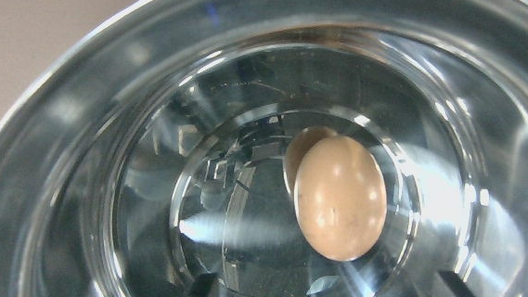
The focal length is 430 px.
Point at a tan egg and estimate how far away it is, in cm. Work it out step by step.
Position in the image: (341, 198)
Edge pixels: (341, 136), (341, 260)
Size in pixels = 260 − 136 = 124 px
True size ≈ 5.8 cm
Depth = focal length × true size ÷ size in pixels = 430 × 5.8 ÷ 124 = 20.1 cm
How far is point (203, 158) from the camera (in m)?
0.225
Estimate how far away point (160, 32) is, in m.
0.118
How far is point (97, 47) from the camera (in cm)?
11.3
